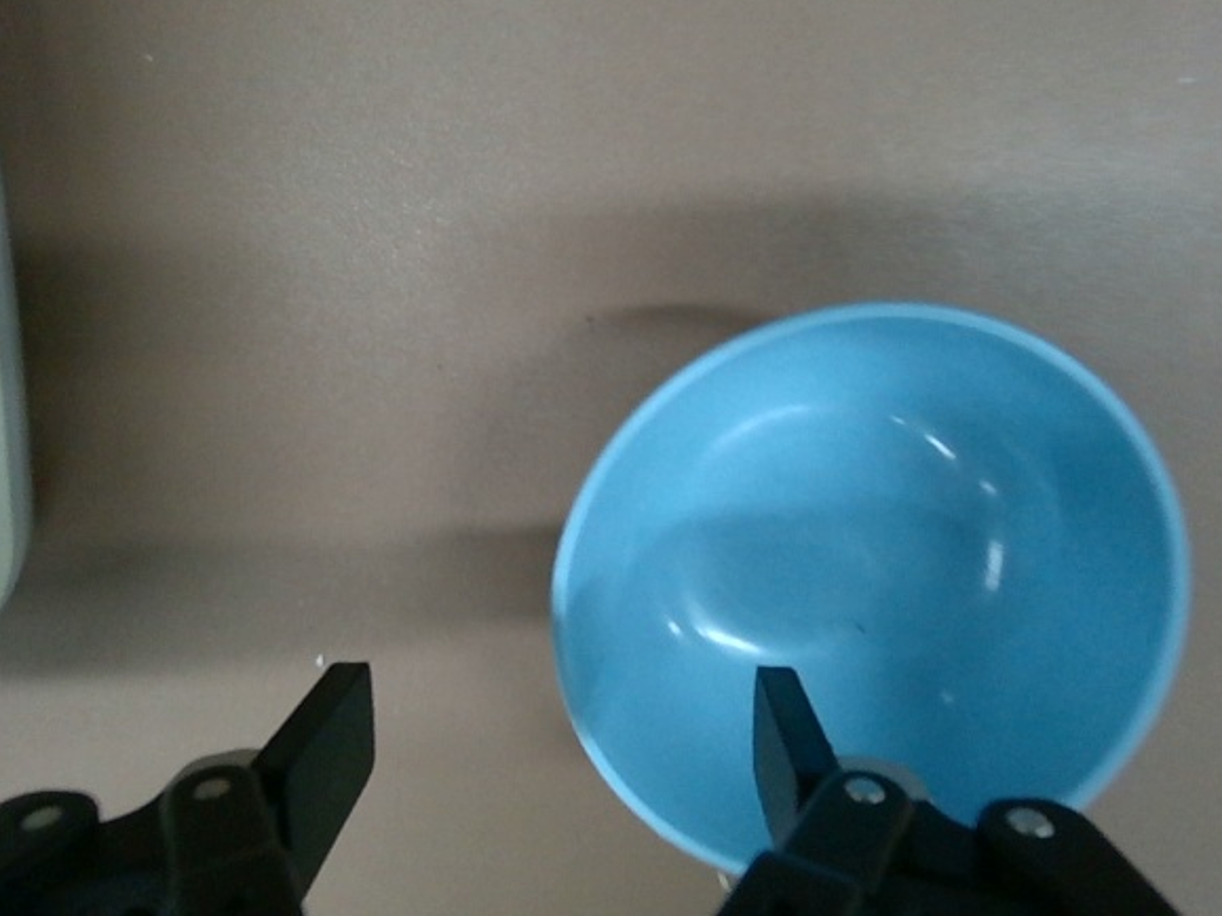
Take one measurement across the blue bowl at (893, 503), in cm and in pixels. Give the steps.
Physical size ≈ 13.6 cm
Edges: (553, 633), (1181, 514)
Apparent size = √((1181 − 553)² + (633 − 514)²) = 639 px
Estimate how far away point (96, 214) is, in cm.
20.4
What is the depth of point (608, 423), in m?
0.219
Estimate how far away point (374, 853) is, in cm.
24.6
